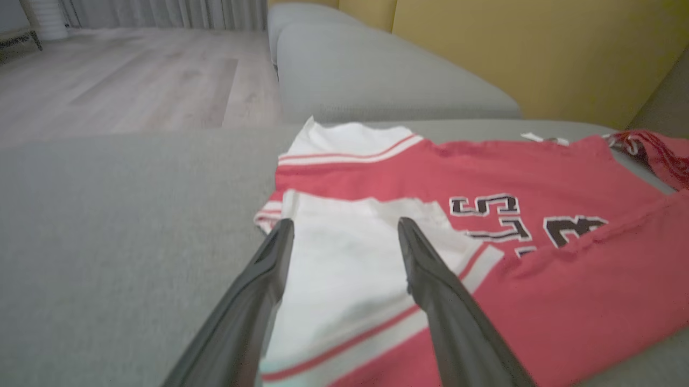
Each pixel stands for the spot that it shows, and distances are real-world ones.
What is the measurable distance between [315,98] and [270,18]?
1.72 meters

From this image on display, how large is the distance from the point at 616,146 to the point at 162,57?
8.096 feet

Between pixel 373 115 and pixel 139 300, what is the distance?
491 mm

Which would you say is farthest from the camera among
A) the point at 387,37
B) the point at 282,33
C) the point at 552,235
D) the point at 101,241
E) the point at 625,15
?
the point at 282,33

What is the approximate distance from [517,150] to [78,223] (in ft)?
1.40

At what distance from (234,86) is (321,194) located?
156.5 cm

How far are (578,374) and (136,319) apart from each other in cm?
23.3

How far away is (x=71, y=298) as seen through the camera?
0.14 metres

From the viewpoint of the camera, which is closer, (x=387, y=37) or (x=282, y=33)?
(x=387, y=37)

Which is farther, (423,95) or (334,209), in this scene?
(423,95)

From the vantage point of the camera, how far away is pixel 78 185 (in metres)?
0.22

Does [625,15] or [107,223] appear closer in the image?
[107,223]

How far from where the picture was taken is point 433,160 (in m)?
0.27

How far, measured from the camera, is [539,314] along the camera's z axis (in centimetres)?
15.0

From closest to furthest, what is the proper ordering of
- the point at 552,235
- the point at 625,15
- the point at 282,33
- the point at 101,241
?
the point at 101,241 < the point at 552,235 < the point at 625,15 < the point at 282,33

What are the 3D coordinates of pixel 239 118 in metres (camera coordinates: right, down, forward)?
(-0.468, -0.390, 1.178)

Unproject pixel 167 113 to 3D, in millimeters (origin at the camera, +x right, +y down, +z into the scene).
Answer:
(-794, -414, 1162)

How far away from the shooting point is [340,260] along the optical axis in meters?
0.17

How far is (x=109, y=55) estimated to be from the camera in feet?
5.87

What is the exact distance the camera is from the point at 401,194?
0.748 feet

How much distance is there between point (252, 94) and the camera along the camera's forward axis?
4.650 ft

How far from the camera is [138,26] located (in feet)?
8.67

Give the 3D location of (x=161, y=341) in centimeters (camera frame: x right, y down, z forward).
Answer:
(-9.2, 6.9, 13.0)
